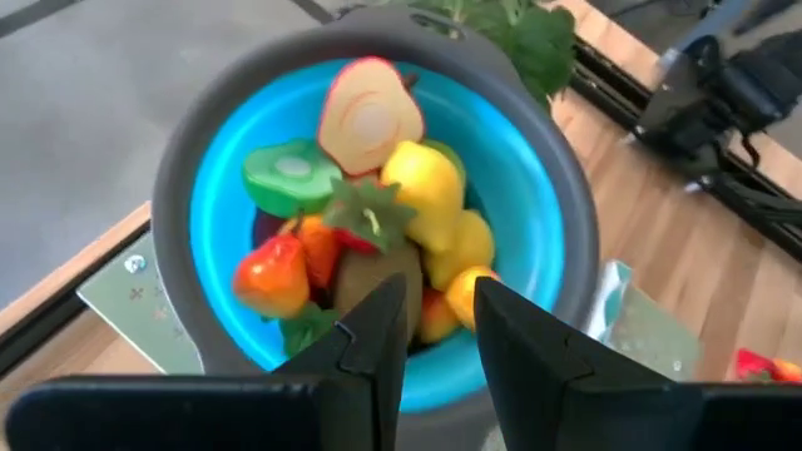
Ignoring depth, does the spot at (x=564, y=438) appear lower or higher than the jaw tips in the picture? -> lower
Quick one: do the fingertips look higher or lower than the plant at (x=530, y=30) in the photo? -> lower
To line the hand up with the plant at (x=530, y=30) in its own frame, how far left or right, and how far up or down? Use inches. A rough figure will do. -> 3 in to the right / 3 in up
